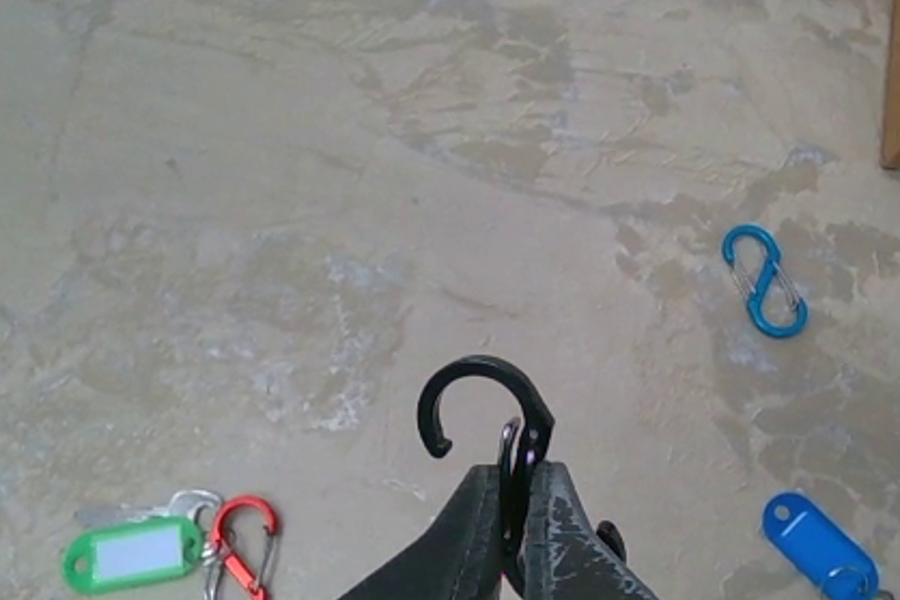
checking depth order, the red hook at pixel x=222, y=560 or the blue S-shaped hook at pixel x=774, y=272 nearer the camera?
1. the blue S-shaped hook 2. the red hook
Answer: 2.
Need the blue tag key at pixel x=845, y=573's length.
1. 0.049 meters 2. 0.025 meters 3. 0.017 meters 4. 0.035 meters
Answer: 1.
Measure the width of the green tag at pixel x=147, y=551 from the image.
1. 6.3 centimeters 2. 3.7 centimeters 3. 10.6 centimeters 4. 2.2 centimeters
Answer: 4.
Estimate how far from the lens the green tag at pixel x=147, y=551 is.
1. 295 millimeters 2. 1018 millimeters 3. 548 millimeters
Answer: 1.
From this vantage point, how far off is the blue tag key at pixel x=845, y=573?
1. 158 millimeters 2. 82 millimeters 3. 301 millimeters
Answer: 3.
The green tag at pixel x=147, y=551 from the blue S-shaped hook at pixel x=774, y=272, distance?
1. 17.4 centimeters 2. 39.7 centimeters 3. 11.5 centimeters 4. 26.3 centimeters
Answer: 4.
